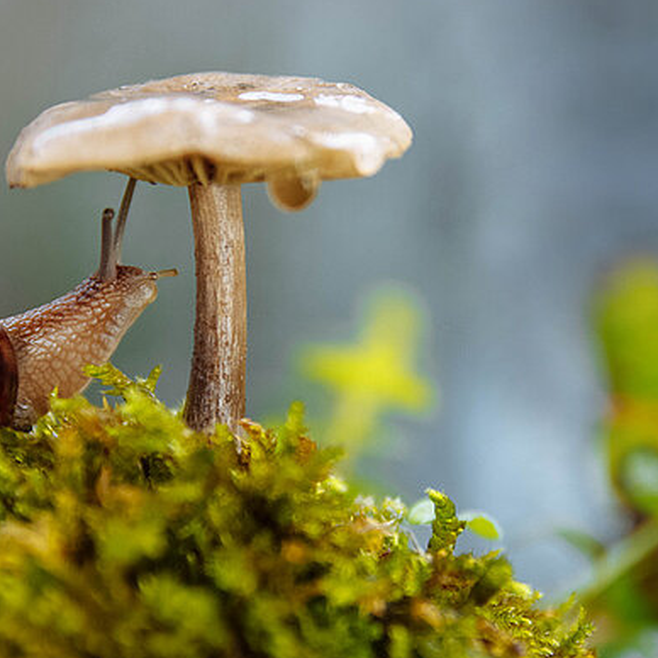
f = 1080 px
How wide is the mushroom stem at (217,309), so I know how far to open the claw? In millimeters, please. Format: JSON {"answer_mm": 7}
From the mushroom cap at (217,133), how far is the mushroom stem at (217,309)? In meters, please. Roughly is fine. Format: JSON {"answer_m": 0.04}
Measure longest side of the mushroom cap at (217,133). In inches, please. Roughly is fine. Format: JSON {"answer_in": 2}
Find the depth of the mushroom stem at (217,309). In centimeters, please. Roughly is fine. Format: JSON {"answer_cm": 15}
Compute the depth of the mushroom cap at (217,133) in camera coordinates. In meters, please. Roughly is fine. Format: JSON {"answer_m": 0.12}
